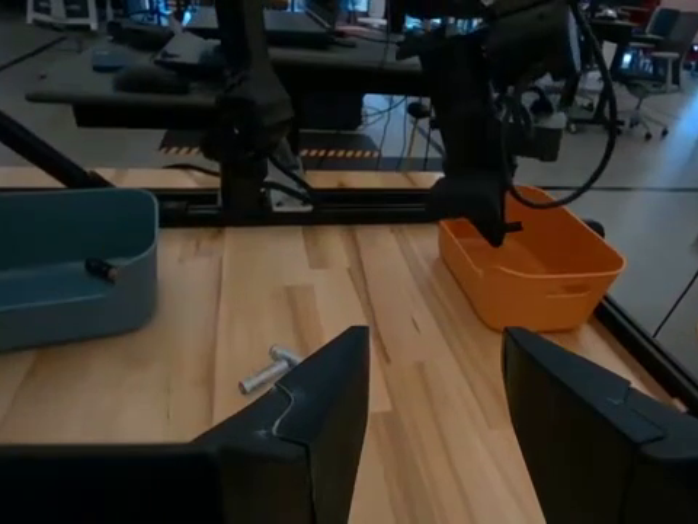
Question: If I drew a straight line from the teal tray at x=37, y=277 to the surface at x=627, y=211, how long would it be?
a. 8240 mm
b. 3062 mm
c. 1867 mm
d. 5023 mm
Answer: b

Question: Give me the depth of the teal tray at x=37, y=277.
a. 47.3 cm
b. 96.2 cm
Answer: a

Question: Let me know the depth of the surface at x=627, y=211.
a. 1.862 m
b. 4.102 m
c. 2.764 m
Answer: c

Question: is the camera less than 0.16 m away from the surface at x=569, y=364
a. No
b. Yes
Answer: b

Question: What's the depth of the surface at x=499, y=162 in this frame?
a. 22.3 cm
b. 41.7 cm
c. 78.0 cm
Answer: b

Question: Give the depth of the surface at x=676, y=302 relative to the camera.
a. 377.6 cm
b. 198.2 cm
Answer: b

